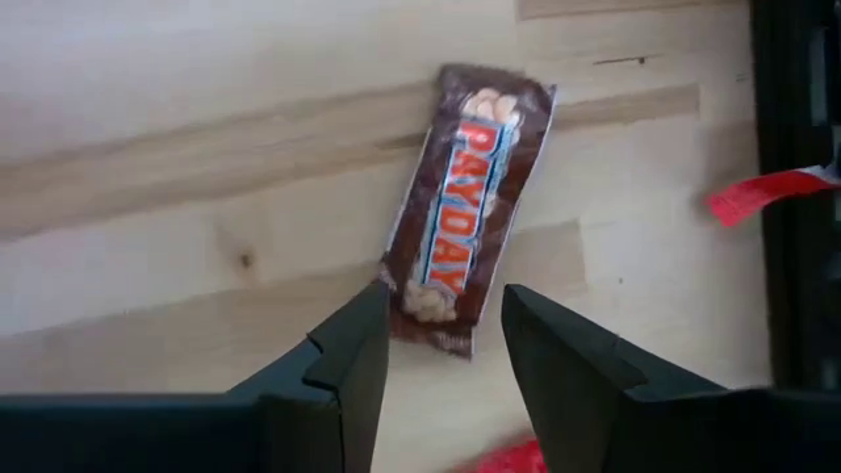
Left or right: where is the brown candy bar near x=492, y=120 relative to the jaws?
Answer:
right
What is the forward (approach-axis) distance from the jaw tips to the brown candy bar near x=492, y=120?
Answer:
4.3 cm
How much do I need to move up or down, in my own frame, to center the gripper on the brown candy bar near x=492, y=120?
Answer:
up 4.2 cm
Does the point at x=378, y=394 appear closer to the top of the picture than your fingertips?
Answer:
no
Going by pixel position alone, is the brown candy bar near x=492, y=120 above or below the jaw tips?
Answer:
above
